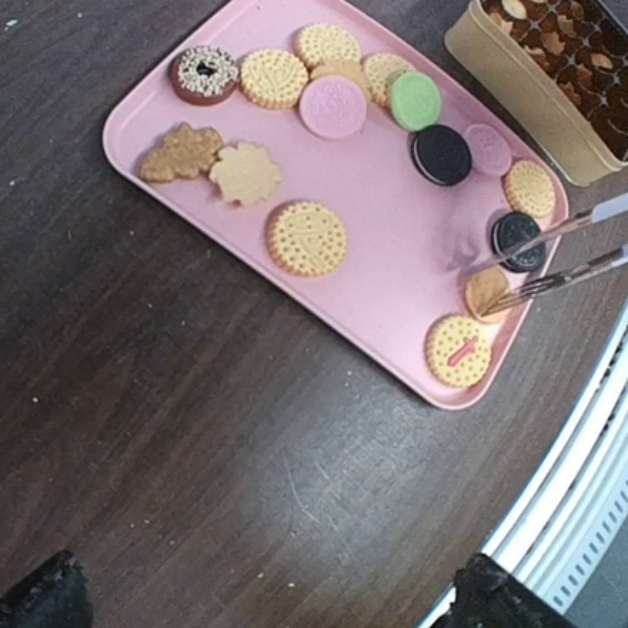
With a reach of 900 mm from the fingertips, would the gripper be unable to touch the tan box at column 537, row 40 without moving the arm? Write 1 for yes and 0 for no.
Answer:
0
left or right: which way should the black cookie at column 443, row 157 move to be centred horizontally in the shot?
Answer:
left
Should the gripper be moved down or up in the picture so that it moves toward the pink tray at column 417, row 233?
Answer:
up
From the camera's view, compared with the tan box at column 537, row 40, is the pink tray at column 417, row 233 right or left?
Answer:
left
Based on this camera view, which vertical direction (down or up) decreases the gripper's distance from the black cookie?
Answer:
up
